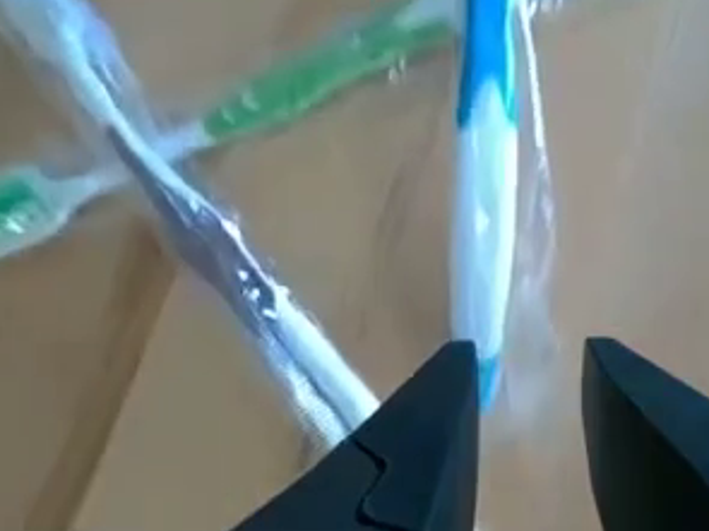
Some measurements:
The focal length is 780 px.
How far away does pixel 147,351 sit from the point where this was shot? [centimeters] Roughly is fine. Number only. 17
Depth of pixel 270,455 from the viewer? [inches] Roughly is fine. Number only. 7
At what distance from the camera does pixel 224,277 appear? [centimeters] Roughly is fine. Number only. 18
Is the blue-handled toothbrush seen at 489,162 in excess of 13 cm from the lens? yes
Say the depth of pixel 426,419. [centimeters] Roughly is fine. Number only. 8
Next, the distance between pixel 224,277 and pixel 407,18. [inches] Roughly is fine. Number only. 3
